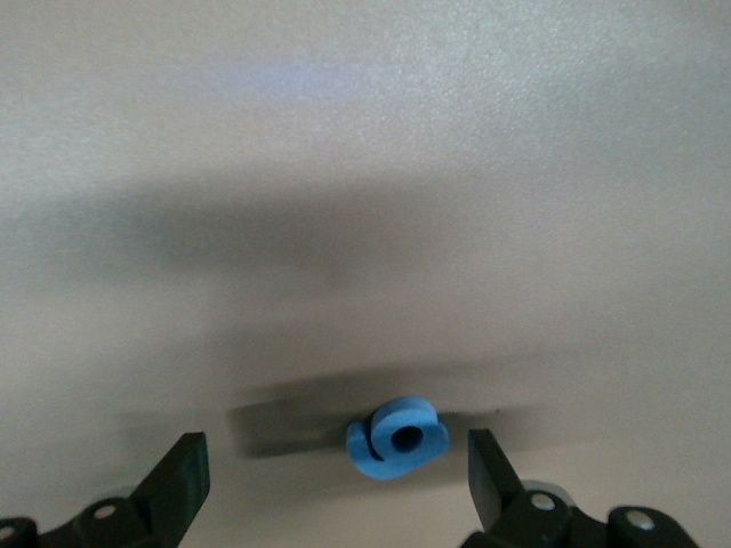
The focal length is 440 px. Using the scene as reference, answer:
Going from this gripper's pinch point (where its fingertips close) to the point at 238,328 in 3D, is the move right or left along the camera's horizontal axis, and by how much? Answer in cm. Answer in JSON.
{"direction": "left", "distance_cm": 3.2}

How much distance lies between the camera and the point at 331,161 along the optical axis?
0.131 meters

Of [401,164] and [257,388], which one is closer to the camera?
[401,164]

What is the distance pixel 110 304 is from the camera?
0.470ft

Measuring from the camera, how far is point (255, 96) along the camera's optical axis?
125 mm

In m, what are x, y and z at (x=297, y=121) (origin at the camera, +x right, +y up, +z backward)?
(-0.020, 0.045, -0.127)

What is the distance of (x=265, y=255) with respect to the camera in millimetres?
139

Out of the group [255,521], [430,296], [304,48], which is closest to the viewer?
[304,48]

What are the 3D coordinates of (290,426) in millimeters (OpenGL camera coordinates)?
(-27, -53, -156)

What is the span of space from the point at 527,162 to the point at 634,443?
0.361ft

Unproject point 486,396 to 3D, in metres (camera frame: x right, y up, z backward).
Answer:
(0.041, -0.042, -0.153)

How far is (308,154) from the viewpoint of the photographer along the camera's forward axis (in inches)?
5.12

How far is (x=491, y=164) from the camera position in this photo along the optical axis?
131 millimetres

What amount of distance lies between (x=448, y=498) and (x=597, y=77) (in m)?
0.150

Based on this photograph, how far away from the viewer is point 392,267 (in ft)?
0.459

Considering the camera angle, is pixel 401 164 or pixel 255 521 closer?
pixel 401 164

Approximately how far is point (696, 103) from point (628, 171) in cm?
2.5

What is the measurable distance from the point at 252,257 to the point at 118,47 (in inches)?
2.71

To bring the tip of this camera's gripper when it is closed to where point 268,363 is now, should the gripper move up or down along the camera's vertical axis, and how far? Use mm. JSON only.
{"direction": "up", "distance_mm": 30}

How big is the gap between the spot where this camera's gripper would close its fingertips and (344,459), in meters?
0.008

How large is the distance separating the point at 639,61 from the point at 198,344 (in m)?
0.159

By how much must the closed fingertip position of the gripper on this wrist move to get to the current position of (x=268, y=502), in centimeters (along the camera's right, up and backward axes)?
(-2.7, -2.6, -0.2)

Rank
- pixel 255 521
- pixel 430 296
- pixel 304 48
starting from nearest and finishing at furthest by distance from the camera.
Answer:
pixel 304 48
pixel 430 296
pixel 255 521

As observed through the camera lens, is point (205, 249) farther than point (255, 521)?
No

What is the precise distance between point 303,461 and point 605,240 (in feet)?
0.420

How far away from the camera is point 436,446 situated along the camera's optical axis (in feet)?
0.497

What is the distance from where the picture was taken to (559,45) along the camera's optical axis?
122 millimetres
